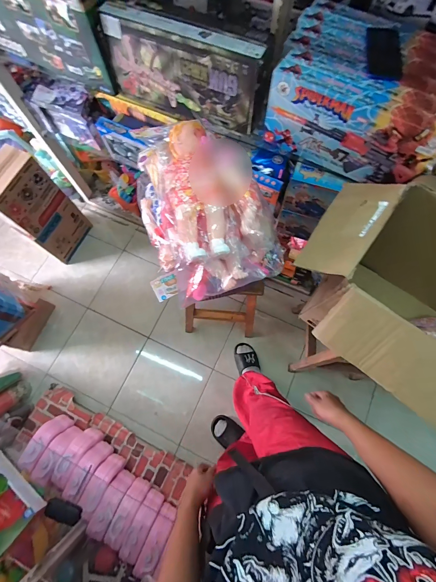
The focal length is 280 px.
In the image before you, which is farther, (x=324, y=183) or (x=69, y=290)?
(x=69, y=290)

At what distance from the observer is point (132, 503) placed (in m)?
1.052

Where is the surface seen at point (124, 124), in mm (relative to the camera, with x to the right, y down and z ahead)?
(-350, -620, 1032)

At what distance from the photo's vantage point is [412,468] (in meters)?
0.425

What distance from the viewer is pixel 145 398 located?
4.610 ft

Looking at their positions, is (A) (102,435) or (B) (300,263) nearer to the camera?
(B) (300,263)

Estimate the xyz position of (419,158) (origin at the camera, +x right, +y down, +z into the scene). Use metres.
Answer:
(0.457, -0.301, 0.626)

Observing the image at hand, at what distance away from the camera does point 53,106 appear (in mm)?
1046

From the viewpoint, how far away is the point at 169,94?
788 millimetres

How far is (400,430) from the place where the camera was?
1.282 m

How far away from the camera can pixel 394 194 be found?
57.0cm

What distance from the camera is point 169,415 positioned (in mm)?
1378

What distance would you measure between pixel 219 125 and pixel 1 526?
1320mm

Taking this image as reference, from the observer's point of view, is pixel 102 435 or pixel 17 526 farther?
pixel 102 435

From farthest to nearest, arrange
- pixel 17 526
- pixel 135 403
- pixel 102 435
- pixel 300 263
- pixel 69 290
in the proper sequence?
pixel 69 290 > pixel 135 403 > pixel 102 435 > pixel 17 526 > pixel 300 263

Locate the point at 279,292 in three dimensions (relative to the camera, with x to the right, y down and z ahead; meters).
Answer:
(0.342, 0.009, 1.527)

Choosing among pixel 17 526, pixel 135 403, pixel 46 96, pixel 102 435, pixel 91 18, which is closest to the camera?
pixel 91 18

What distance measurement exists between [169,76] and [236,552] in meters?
0.995

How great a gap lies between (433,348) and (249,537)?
405mm

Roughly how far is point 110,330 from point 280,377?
0.946 m

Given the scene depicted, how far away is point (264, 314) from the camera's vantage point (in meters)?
1.509

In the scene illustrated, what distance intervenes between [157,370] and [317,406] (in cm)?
97.1

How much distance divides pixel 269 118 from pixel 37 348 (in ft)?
4.898
